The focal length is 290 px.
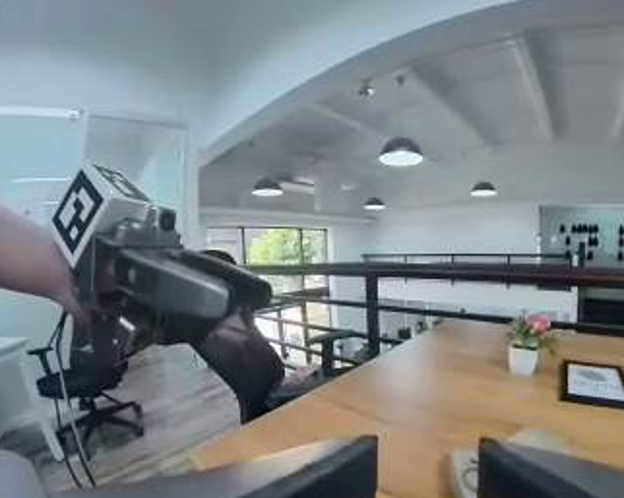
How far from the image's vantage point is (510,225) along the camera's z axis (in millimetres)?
5347

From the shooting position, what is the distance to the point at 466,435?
357mm

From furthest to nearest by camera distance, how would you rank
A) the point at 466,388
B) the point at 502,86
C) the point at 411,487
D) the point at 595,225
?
the point at 595,225 → the point at 502,86 → the point at 466,388 → the point at 411,487

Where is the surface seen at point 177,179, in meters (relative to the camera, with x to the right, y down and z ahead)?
(-1.333, -0.688, 3.037)

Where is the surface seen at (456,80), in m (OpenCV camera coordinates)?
(1.860, -2.538, 3.721)

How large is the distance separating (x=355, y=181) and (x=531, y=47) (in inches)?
183.08

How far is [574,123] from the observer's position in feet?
12.559

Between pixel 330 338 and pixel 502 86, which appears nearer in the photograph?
pixel 330 338

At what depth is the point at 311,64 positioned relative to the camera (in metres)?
1.857

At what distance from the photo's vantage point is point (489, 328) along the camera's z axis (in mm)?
872

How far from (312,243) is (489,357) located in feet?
22.098

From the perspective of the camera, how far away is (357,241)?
758.2 cm

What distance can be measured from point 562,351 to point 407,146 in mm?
3004

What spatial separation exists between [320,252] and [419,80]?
4599mm

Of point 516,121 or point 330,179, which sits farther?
point 330,179

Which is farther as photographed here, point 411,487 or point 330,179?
point 330,179

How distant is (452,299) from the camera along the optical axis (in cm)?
537.4

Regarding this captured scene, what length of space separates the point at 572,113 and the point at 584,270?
198.36 inches

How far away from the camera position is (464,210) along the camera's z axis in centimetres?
608.8

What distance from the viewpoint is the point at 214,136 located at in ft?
9.575

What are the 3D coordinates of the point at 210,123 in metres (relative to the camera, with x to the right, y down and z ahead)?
(-1.044, -1.234, 3.031)

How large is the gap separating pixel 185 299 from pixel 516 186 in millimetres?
6776

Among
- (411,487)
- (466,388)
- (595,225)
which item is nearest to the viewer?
(411,487)
